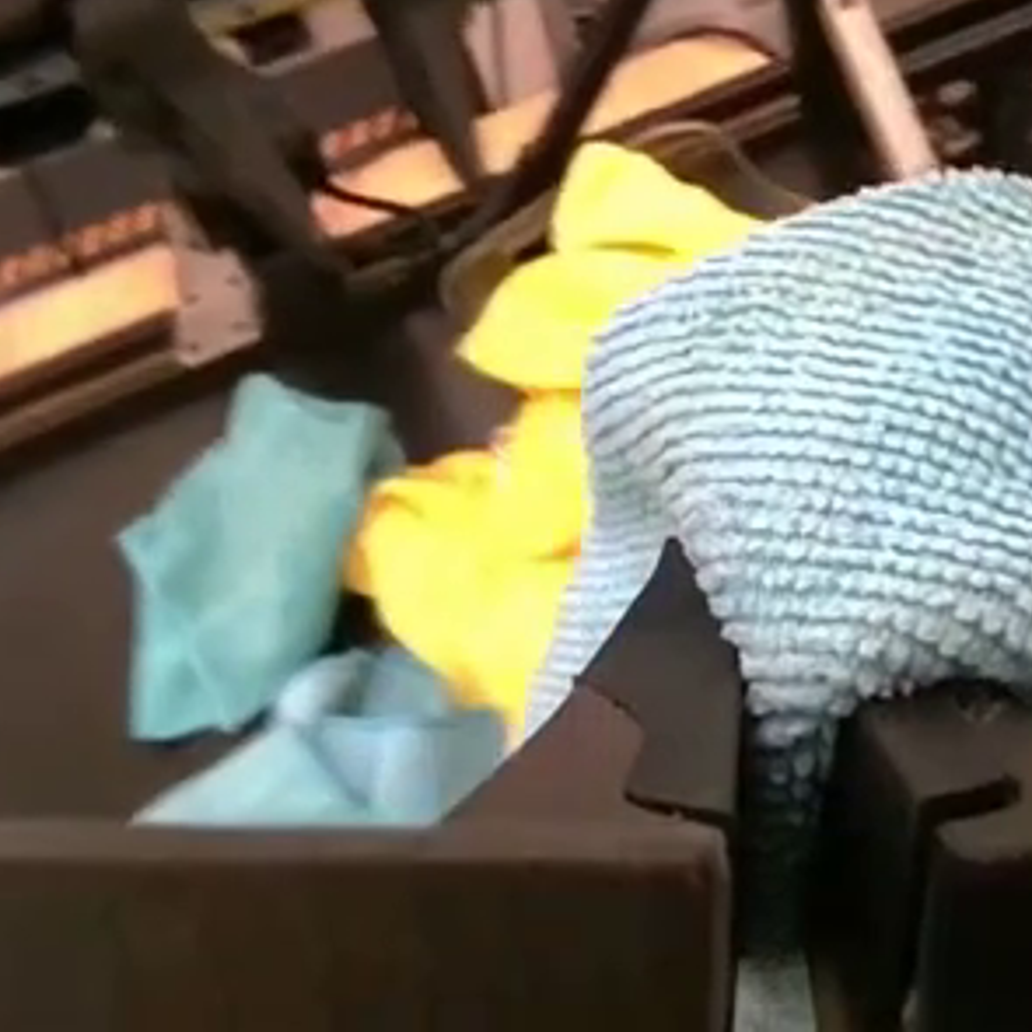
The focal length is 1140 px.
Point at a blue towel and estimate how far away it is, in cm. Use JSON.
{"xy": [998, 470], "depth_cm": 8.6}
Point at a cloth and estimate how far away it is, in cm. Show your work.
Position in the image: (463, 554)
Opposite edges: (420, 660), (656, 164)
Span in pixels = sqrt((656 - 420)**2 + (660 - 164)**2) = 549 px
Actual span ~ 24.8 cm
Depth = focal length * actual span / span in pixels = 1140 * 24.8 / 549 = 51.5 cm
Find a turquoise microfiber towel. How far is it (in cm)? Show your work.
Position in the image: (236, 543)
Opposite edges: (168, 737), (297, 393)
Span in pixels = sqrt((297 - 168)**2 + (737 - 393)**2) = 367 px
Actual span ~ 17.3 cm
Depth = focal length * actual span / span in pixels = 1140 * 17.3 / 367 = 53.7 cm
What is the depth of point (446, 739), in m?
0.458
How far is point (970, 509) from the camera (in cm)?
8.3
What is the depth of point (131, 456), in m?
0.667
